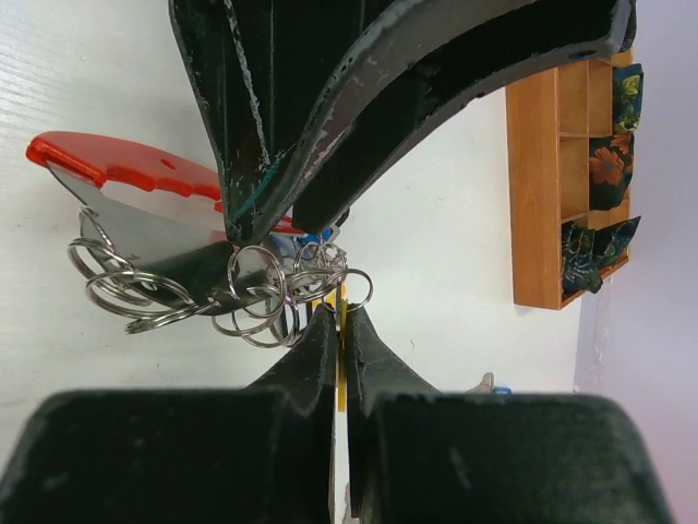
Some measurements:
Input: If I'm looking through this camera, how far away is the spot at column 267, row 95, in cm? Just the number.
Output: 11.3
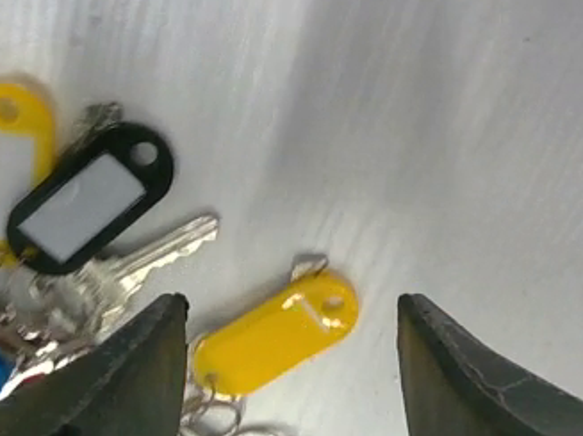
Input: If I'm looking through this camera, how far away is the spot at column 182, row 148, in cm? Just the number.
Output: 16.6
